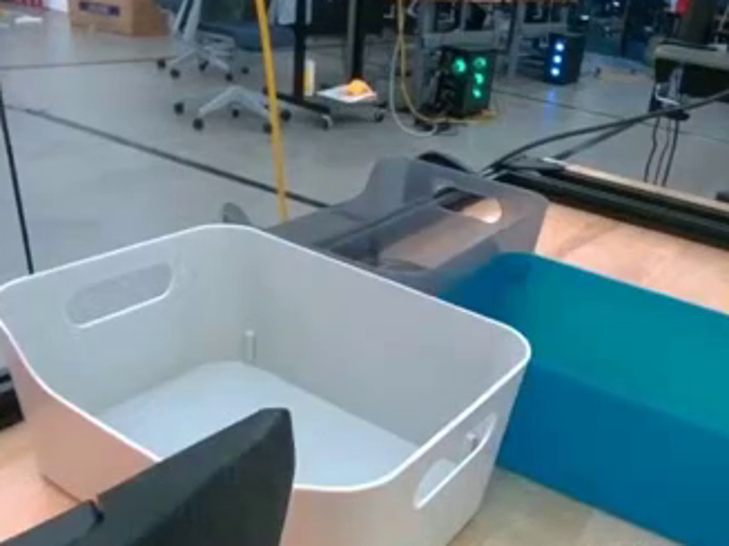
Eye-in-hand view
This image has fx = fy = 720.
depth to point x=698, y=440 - 28.8 cm
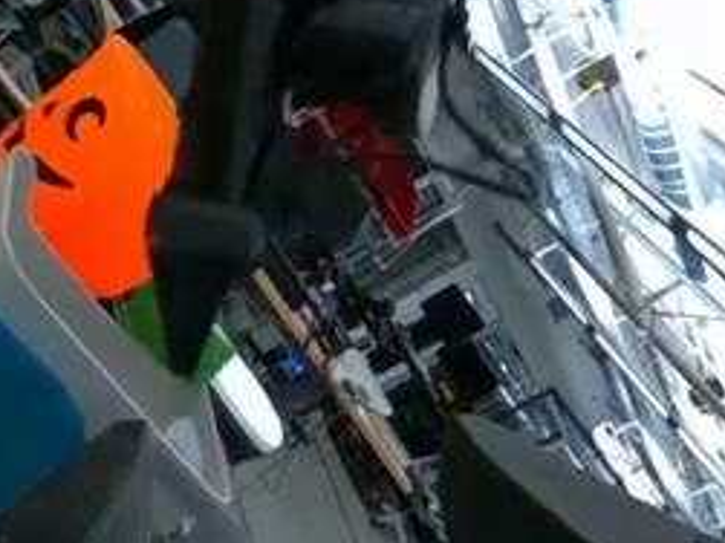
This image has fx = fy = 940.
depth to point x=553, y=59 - 425.1 cm
